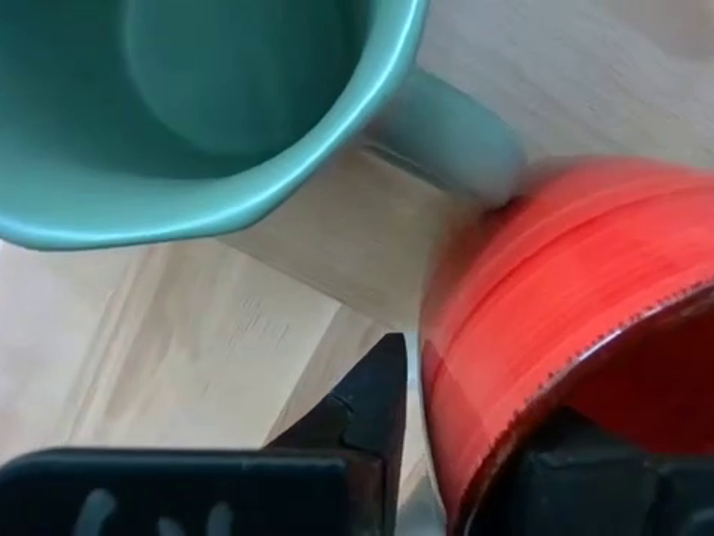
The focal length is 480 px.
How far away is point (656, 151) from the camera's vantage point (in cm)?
15.9

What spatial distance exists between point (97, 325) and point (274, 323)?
75 millimetres

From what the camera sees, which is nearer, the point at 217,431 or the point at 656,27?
the point at 656,27

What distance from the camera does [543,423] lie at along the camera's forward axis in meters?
0.065

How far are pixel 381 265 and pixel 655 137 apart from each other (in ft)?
0.373

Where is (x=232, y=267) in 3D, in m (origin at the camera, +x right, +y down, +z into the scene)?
(-0.053, 0.000, 0.209)

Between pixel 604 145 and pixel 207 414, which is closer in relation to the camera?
pixel 604 145

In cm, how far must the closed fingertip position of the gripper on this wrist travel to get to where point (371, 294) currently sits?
10.5

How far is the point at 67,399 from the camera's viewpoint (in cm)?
22.0

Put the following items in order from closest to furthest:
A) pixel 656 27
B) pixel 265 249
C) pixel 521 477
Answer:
pixel 521 477, pixel 656 27, pixel 265 249

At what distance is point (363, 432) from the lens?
0.207ft

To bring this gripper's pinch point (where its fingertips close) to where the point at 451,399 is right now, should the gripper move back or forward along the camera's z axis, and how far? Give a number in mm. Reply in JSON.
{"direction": "back", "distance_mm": 30}

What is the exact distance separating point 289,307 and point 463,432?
14.8 centimetres

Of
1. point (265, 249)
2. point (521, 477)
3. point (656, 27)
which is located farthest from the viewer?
point (265, 249)

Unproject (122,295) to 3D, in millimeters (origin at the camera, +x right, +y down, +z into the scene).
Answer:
(-99, 12, 211)

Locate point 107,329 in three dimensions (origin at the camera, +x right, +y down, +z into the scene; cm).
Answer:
(-10.7, 2.7, 21.4)

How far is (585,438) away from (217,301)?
0.176m

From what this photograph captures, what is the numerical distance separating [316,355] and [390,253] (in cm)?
5.7

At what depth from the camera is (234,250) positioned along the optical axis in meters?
0.208

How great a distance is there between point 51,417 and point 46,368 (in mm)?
23

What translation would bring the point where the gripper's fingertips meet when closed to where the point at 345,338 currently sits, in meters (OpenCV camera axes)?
(-0.022, 0.012, 0.108)

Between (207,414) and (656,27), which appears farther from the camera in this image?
(207,414)

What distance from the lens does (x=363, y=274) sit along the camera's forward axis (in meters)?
0.211

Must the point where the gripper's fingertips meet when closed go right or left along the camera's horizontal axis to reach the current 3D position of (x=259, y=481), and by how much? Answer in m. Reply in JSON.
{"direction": "left", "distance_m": 0.024}

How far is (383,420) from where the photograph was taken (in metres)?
0.067

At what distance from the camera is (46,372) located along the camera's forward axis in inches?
8.54

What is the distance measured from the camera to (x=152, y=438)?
22.5 centimetres
